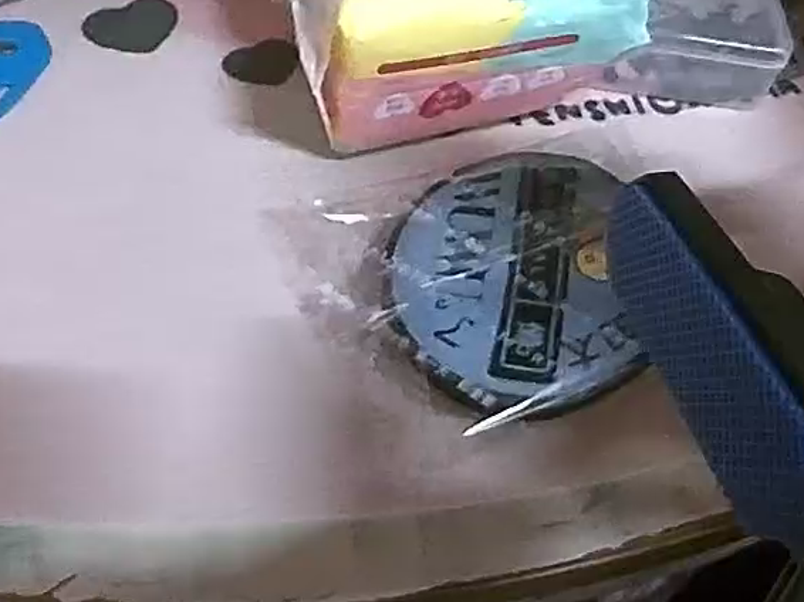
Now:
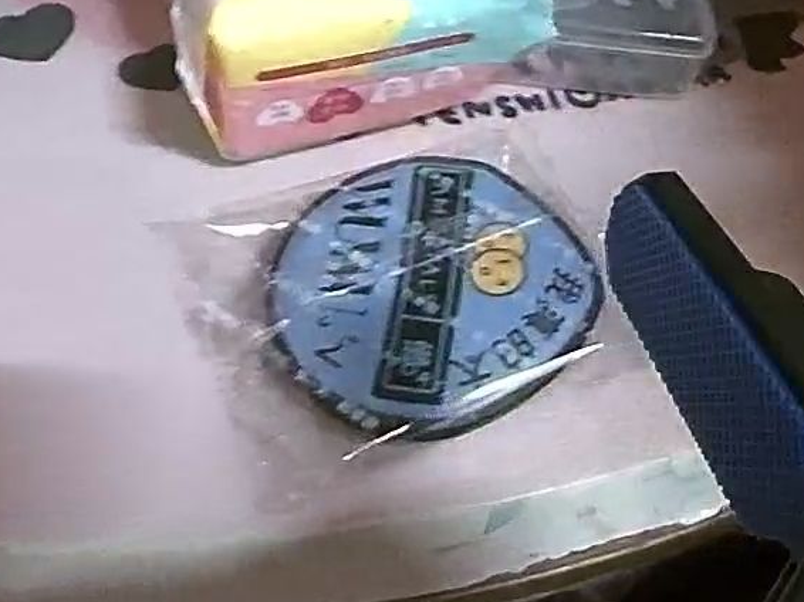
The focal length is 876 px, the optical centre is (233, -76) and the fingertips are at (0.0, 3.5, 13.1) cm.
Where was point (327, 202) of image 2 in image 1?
[438, 192]
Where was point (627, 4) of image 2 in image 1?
[703, 19]
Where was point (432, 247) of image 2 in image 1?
[541, 236]
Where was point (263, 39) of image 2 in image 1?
[387, 32]
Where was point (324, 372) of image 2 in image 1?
[443, 353]
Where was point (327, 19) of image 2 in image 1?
[447, 16]
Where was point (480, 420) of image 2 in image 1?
[587, 401]
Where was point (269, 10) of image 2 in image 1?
[393, 5]
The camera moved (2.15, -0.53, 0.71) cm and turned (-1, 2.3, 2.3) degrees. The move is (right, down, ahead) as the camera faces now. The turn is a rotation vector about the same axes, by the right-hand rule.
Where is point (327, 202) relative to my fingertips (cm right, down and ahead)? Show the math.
In image 1: (438, 192)
Lens distortion: too large to triangulate
Estimated depth ≈ 18.7 cm
Right of the camera ≈ 2.1 cm
Down from the camera ≈ 6.2 cm
From the fingertips = (right, down, depth) - fingertips = (2.1, 6.2, 18.7) - (0.0, 3.5, 13.1) = (2.1, 2.7, 5.6) cm
If I closed now, would that point be between the fingertips? no
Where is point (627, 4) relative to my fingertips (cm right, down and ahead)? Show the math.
In image 1: (703, 19)
Lens distortion: too large to triangulate
Estimated depth ≈ 24.7 cm
Right of the camera ≈ 12.0 cm
Down from the camera ≈ 2.5 cm
From the fingertips = (right, down, depth) - fingertips = (12.0, 2.5, 24.7) - (0.0, 3.5, 13.1) = (12.0, -1.0, 11.6) cm
If I closed now, would that point be between the fingertips? no
